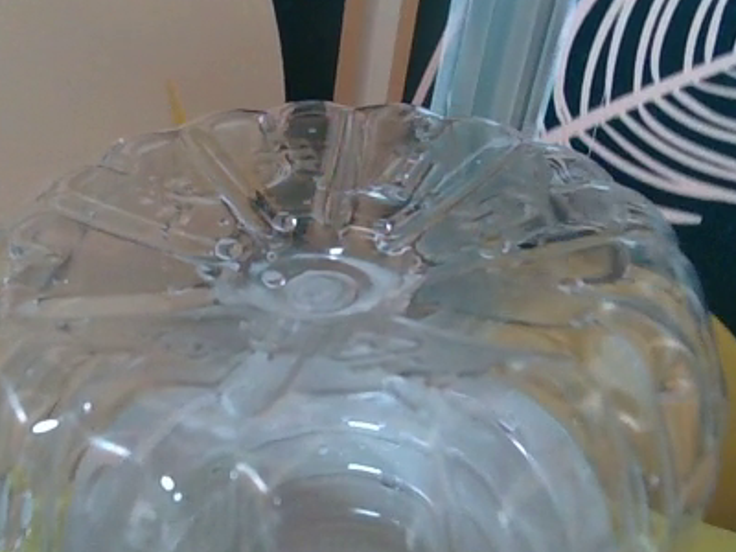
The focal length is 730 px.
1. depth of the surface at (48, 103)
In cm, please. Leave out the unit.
17.5
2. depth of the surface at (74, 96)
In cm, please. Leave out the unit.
18.0
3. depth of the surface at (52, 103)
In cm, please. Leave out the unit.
17.6
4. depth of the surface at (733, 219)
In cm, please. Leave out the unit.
30.4
